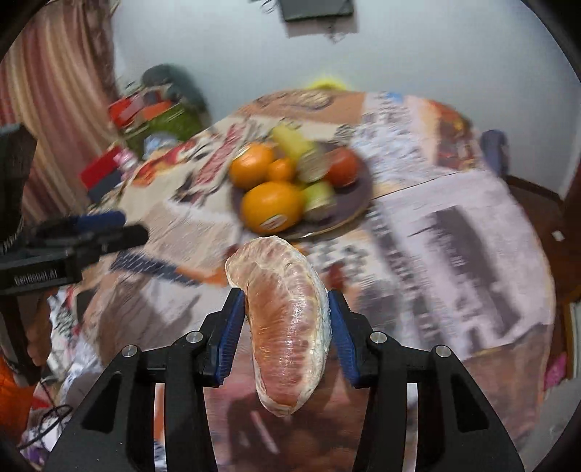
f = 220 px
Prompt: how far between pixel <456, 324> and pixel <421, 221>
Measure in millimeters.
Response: 122 mm

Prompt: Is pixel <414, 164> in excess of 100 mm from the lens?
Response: yes

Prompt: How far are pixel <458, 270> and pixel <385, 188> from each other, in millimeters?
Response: 137 mm

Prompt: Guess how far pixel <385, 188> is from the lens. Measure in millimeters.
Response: 262 mm

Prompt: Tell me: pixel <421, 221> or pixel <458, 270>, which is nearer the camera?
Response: pixel <458, 270>

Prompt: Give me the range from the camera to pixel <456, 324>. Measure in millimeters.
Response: 146 mm

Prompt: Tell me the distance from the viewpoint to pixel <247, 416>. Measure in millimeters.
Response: 125 mm

